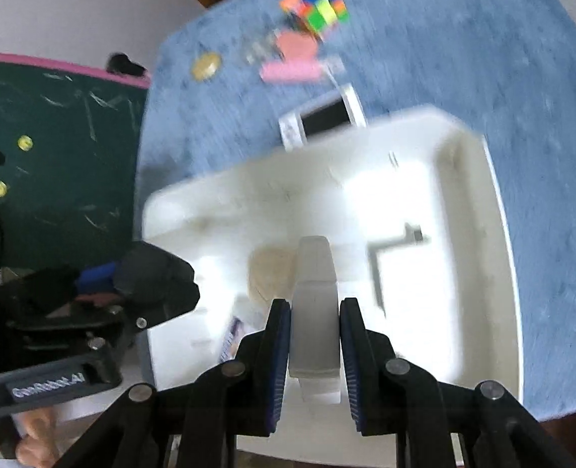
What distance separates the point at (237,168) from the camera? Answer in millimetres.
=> 251 millimetres.
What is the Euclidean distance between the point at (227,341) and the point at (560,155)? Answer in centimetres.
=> 36.8 centimetres.
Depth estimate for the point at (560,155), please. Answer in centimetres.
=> 19.4 centimetres.
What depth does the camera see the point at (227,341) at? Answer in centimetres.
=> 29.4 centimetres.
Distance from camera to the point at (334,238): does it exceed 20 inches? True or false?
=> False.
